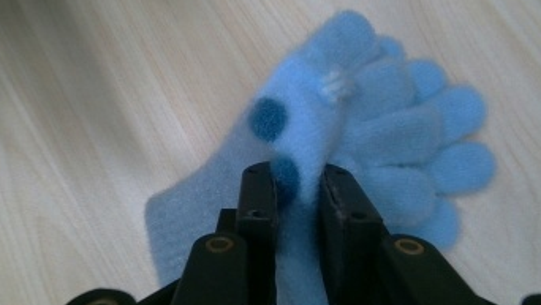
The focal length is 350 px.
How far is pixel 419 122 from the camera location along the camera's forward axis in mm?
106

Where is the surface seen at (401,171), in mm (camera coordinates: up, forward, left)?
(-6, 106, -40)

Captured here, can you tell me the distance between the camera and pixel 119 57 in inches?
6.40

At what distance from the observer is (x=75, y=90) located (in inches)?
6.36

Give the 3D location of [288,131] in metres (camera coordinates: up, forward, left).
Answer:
(0.005, 0.082, -0.004)

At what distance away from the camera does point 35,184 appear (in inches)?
6.14

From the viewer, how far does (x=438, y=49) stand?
15.1 centimetres

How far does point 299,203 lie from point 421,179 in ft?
0.17

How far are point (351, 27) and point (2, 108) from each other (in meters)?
0.17

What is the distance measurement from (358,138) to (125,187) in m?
0.11

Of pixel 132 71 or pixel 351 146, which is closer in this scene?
pixel 351 146

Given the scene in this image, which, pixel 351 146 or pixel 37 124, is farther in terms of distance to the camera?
pixel 37 124

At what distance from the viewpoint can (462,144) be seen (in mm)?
136

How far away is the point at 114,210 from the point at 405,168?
0.400 feet

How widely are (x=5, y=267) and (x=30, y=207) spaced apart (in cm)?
2.9

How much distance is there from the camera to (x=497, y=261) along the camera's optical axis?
137 millimetres

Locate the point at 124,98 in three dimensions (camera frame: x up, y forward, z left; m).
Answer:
(0.025, 0.159, 0.068)

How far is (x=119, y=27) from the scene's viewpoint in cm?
16.5

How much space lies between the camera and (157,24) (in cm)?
16.4

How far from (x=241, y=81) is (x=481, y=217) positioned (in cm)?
11.5
